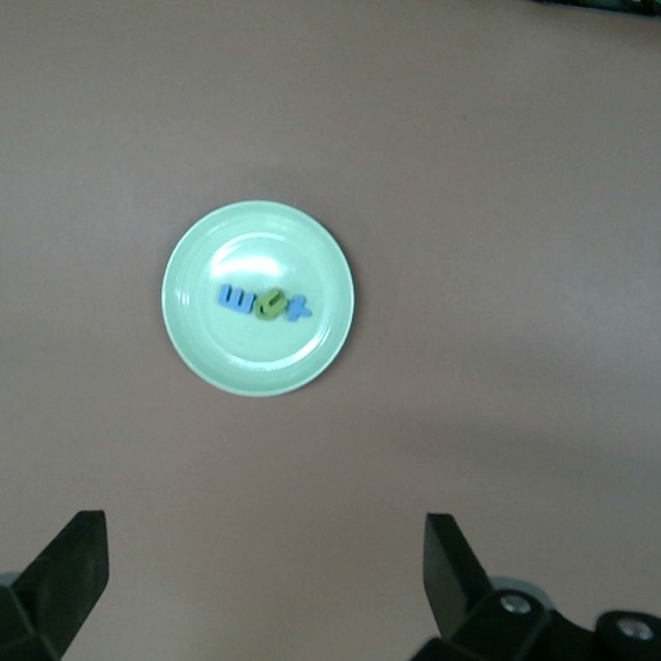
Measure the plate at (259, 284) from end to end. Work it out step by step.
Real span ≈ 19.9 cm
Endpoints: (258, 202), (258, 395)
Span in the image = 395 − 202 = 193 px
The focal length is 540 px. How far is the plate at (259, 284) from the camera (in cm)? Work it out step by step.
Distance = focal length × real span ÷ span in the image = 540 × 19.9 ÷ 193 = 55.7 cm
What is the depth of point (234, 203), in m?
0.573
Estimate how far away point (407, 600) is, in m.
0.598
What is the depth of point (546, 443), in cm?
56.9
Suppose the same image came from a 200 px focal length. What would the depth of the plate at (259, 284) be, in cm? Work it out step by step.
Distance = focal length × real span ÷ span in the image = 200 × 19.9 ÷ 193 = 20.6 cm
